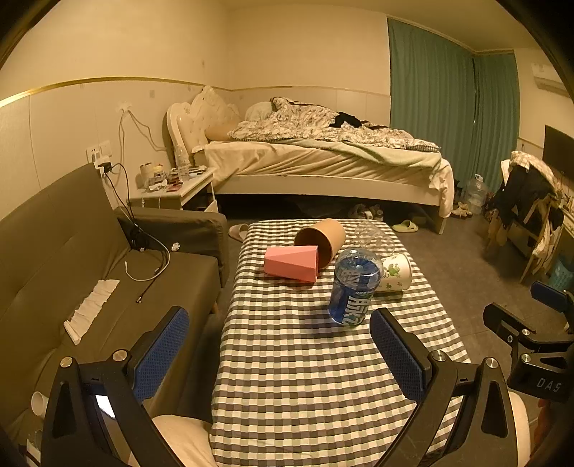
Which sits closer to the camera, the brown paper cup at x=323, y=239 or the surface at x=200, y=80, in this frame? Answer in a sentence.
I'd say the brown paper cup at x=323, y=239.
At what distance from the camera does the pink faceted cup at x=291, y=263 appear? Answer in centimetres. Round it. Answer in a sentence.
The depth is 39 cm.
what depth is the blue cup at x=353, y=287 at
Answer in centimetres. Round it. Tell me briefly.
About 28 cm.
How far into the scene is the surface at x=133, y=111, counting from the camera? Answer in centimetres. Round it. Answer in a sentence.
I'd say 91 cm.
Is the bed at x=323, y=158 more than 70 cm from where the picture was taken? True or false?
true
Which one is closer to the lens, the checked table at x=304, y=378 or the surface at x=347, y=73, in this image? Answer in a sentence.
It's the checked table at x=304, y=378.
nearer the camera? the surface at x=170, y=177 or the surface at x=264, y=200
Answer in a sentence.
The surface at x=170, y=177 is nearer.
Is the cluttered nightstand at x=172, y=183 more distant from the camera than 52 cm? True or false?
true
